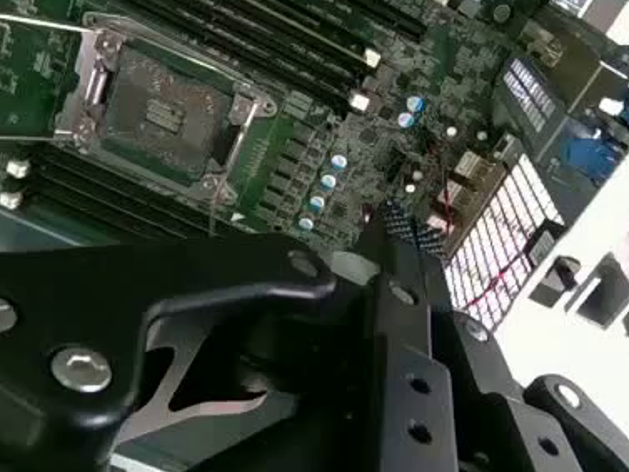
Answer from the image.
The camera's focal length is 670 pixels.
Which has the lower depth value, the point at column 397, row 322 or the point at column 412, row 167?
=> The point at column 397, row 322.
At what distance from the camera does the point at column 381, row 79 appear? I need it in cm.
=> Approximately 33.7 cm.
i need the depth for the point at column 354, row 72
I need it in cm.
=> Approximately 33.4 cm.
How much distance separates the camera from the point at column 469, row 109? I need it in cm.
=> Approximately 34.2 cm.
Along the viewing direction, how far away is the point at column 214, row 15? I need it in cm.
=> Approximately 33.1 cm.
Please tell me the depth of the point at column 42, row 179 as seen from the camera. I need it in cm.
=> Approximately 37.4 cm.
